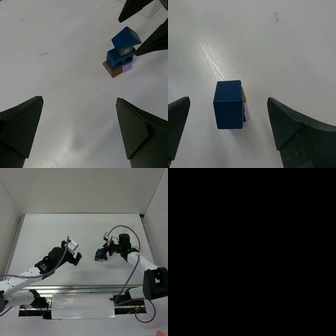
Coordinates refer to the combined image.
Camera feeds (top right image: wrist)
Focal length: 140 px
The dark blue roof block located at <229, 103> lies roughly 1.2 centimeters from the fingertips.
